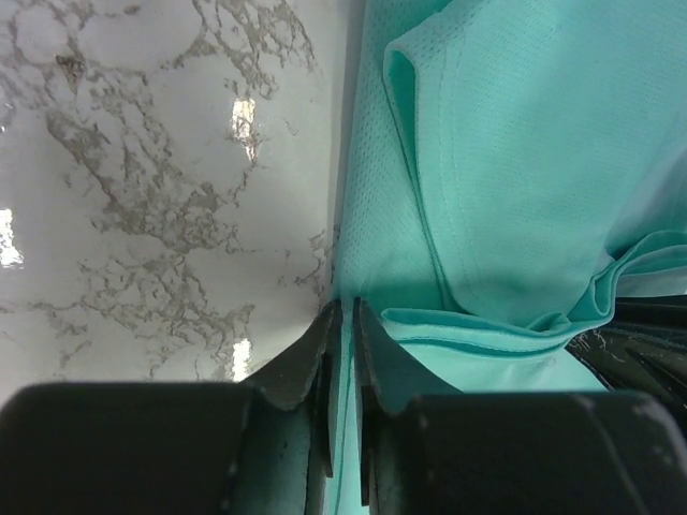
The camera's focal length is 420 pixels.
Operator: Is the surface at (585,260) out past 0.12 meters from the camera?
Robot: Yes.
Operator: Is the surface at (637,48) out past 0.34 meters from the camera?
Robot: No.
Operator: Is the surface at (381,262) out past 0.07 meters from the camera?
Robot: Yes.
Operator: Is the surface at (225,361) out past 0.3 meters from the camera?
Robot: No.
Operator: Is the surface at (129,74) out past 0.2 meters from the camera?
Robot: No.
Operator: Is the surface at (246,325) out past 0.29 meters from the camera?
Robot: No.
